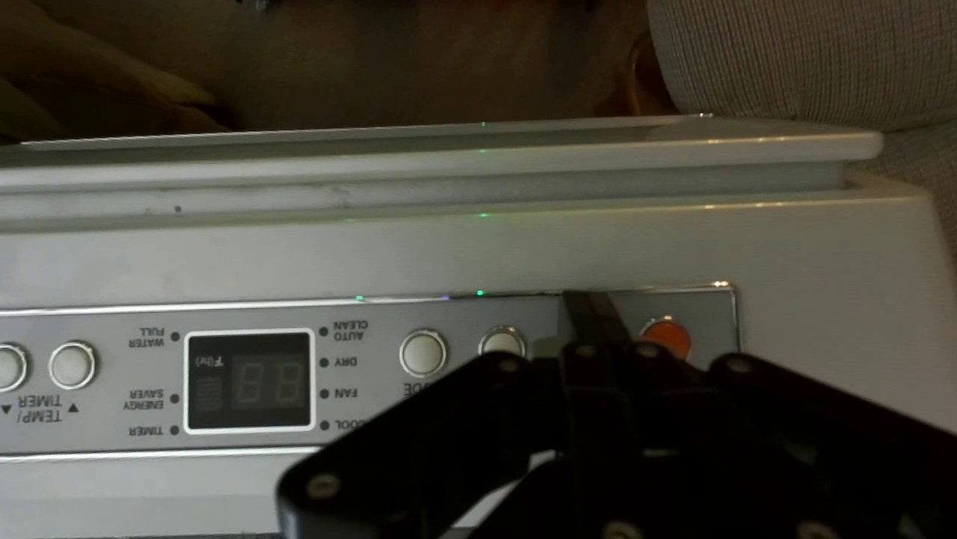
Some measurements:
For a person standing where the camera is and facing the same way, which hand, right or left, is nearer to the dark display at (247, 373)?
Left.
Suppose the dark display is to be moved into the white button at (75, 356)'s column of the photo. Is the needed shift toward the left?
Yes.
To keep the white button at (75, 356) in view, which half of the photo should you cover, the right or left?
Right.
